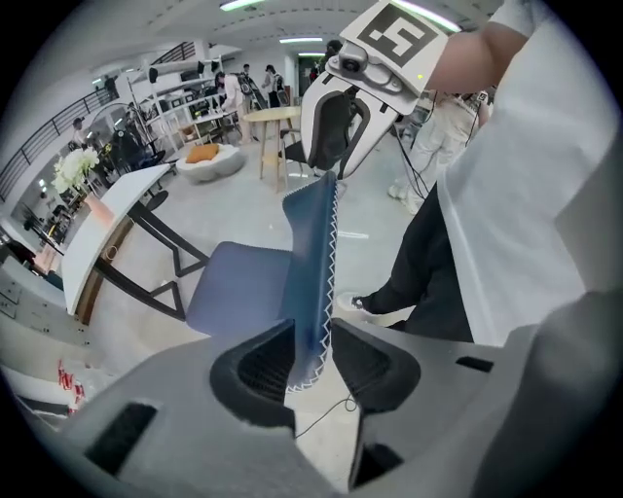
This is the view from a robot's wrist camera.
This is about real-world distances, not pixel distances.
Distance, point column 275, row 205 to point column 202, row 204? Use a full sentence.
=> A string stretched from point column 275, row 205 to point column 202, row 204 would measure 87.1 cm.
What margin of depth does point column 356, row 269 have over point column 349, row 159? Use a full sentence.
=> Subtracting the depth of point column 349, row 159 from that of point column 356, row 269 gives 89.7 cm.
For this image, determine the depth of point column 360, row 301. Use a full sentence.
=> The z-distance from the camera to point column 360, row 301 is 86.6 cm.
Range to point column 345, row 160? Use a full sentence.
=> The camera sees point column 345, row 160 at a depth of 15.5 cm.
